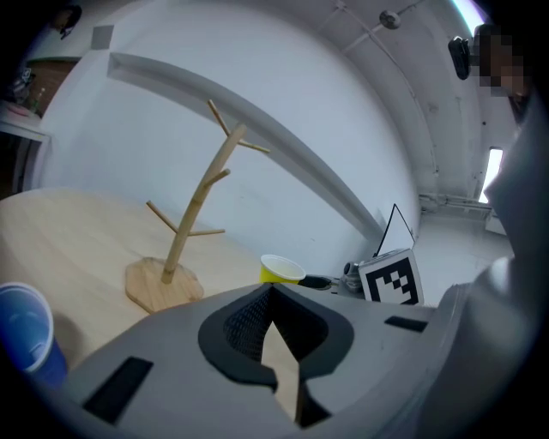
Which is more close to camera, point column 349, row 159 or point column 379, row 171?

Point column 349, row 159.

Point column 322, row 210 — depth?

Approximately 41.8 in.

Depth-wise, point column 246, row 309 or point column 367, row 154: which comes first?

Point column 246, row 309.

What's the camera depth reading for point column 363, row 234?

Approximately 53.1 in.

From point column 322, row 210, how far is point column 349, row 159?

Approximately 19.0 in.

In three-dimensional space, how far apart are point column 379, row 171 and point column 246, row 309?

Approximately 65.1 in.

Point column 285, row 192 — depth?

Approximately 36.0 in.

